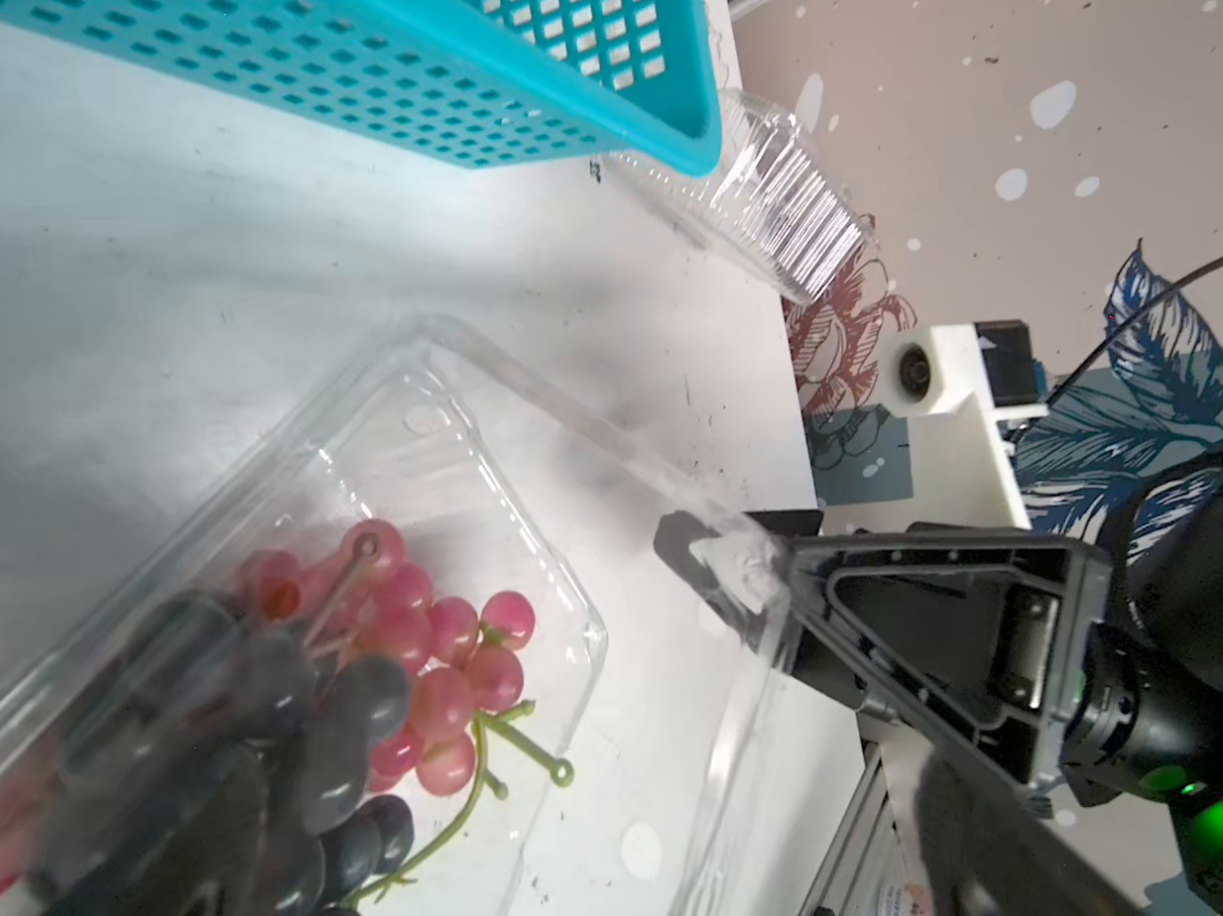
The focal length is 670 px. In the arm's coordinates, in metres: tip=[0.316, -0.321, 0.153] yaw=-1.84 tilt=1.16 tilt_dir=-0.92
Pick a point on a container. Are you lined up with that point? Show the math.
Container: at (433, 441)
Going straight down, the gripper lands at: (149, 725)
Gap right in the image ≈ 0.081 m
Gap up in the image ≈ 0.089 m
Image right, in the arm's axes = (cos(yaw), sin(yaw)) = (cos(-1.84), sin(-1.84)) = (-0.266, -0.964)
Image up, in the arm's axes = (-sin(yaw), cos(yaw)) = (0.964, -0.266)
Move = gap right * image right + gap up * image up = 0.081 * (-0.266, -0.964) + 0.089 * (0.964, -0.266) = (0.064, -0.102) m
New position = tip + move = (0.316, -0.321) + (0.064, -0.102) = (0.380, -0.423) m
Distance to move = sqrt(0.064^2 + (-0.102)^2) = 0.120 m
Lined up (within 0.02 m)? 0.120 >= 0.02, so no
